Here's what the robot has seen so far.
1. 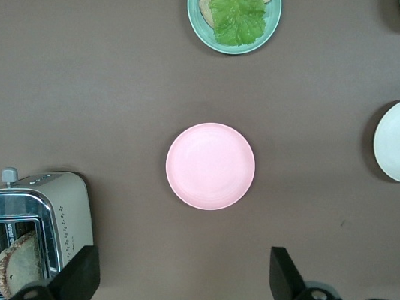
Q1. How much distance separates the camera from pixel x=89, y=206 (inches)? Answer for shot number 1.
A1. About 26.7 inches.

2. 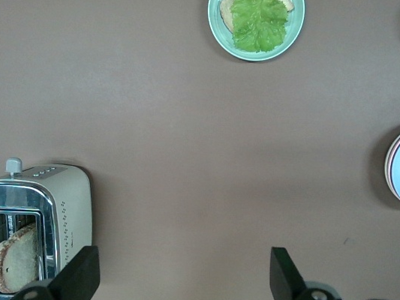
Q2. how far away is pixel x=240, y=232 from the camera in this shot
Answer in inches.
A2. About 27.0 inches.

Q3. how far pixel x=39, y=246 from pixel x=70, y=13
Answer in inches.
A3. About 18.9 inches.

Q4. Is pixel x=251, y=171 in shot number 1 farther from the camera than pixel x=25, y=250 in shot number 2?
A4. Yes.

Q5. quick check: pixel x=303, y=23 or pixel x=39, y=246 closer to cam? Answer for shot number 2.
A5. Pixel x=39, y=246.

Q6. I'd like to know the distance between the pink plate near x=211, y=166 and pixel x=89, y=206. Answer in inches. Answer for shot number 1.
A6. About 11.8 inches.

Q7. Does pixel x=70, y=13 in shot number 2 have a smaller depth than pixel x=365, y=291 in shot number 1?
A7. Yes.

